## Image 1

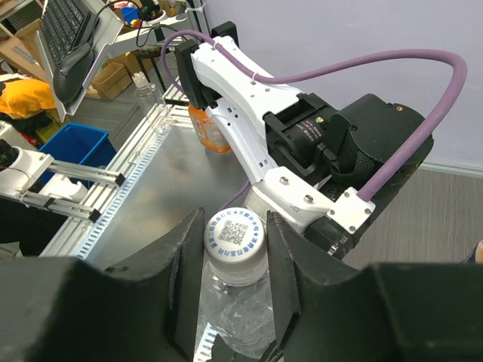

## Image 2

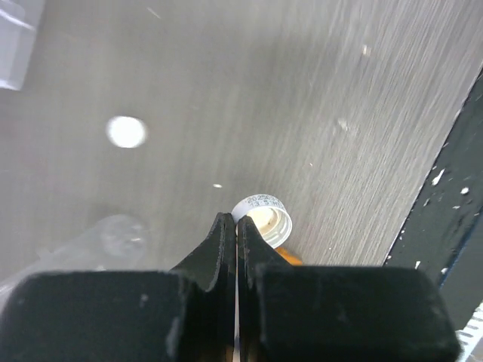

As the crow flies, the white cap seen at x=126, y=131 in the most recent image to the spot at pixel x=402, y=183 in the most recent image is 0.277 metres.
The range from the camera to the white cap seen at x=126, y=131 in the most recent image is 0.298 metres.
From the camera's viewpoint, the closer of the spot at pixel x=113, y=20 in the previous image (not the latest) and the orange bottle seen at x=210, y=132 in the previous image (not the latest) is the spot at pixel x=113, y=20 in the previous image (not the latest).
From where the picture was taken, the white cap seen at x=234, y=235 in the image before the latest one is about 0.133 metres away.
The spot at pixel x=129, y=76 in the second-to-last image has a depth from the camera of 2.546 metres.
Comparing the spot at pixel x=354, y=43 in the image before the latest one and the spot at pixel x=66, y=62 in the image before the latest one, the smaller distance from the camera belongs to the spot at pixel x=66, y=62 in the image before the latest one.
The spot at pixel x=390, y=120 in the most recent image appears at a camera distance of 0.270 metres.
